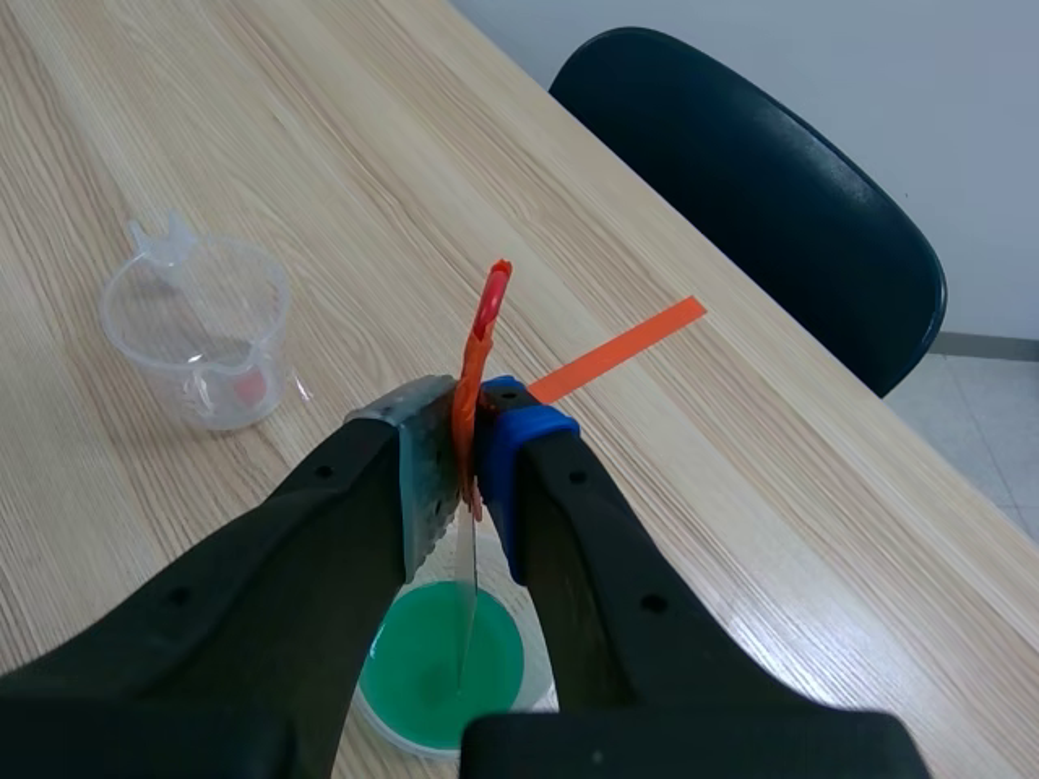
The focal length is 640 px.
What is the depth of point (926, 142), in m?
1.061
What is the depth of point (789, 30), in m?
0.888
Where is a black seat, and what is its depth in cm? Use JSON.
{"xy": [763, 185], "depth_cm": 56.2}
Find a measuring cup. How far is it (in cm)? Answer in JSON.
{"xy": [197, 309], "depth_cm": 41.8}
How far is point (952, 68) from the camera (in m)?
0.953
